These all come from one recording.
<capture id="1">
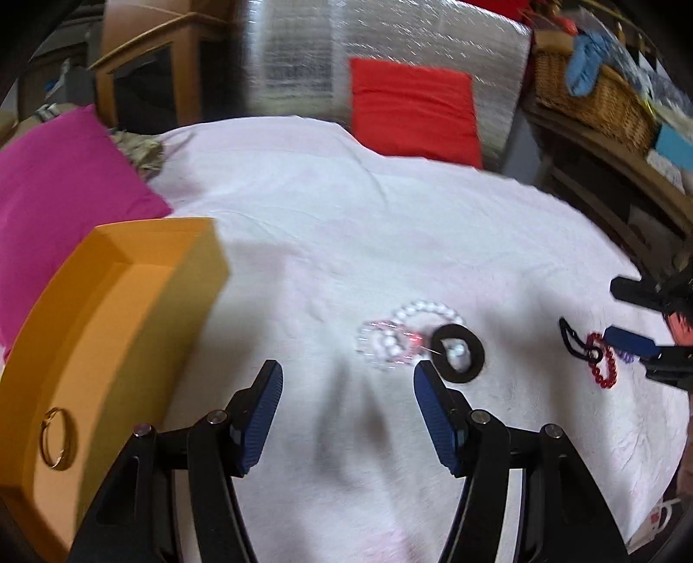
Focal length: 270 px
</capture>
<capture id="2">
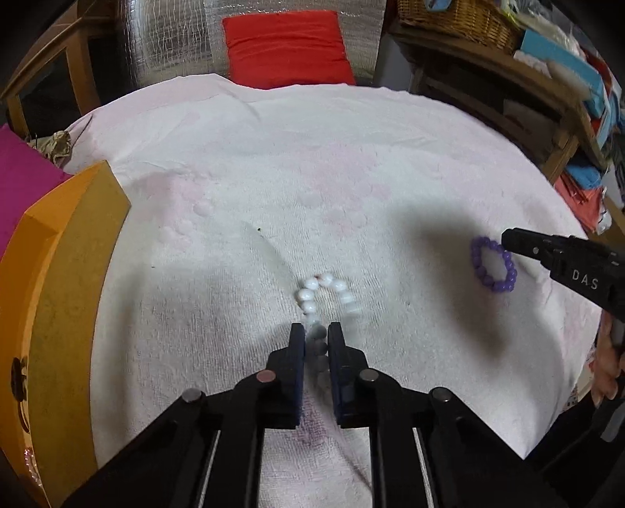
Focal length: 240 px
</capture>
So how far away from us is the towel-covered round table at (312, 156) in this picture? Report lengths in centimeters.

Approx. 23.8 centimetres

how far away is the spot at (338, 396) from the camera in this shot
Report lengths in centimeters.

Approx. 7.1 centimetres

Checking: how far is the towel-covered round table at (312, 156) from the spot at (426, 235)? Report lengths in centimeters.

Approx. 14.3 centimetres

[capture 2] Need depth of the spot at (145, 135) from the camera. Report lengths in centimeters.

Approx. 33.1 centimetres

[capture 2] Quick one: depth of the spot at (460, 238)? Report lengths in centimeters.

Approx. 18.6 centimetres

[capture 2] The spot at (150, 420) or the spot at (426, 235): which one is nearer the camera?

The spot at (150, 420)

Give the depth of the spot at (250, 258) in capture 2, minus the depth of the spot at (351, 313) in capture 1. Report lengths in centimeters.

-5.1 centimetres

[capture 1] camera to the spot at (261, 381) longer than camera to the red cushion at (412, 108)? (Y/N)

N

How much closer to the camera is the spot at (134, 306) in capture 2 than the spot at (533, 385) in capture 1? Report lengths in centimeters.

3.3 centimetres

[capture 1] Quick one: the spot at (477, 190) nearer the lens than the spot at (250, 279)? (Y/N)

N

